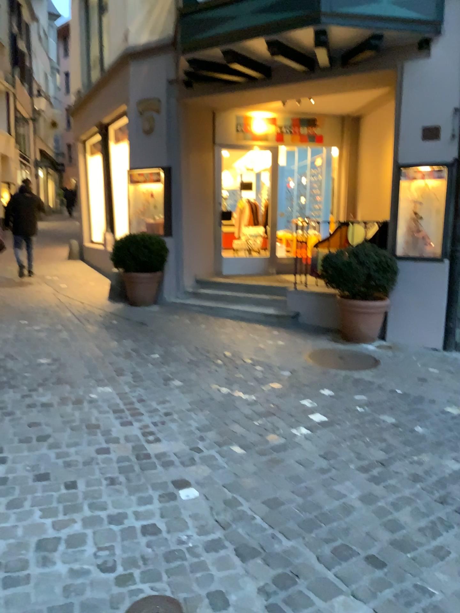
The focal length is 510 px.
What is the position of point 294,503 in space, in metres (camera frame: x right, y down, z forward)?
(0.31, 0.95, 2.36)

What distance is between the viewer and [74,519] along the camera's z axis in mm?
2168

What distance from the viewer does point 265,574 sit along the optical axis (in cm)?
189

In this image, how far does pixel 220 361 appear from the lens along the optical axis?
4516 mm

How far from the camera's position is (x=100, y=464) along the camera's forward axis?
266cm

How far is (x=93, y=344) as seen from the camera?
490cm

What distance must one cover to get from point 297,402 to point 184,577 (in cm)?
192

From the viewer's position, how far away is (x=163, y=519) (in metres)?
2.19

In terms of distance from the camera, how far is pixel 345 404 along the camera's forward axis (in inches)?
143

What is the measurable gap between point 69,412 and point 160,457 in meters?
0.87

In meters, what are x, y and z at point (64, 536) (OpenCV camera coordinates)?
(-0.67, 0.96, 2.05)

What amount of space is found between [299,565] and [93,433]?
1545mm

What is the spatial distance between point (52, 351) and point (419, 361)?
340 centimetres

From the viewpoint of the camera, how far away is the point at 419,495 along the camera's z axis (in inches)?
97.2

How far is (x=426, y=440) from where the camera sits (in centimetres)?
309

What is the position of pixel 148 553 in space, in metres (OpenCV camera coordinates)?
(-0.31, 0.99, 1.98)

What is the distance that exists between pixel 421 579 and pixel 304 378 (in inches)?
91.6
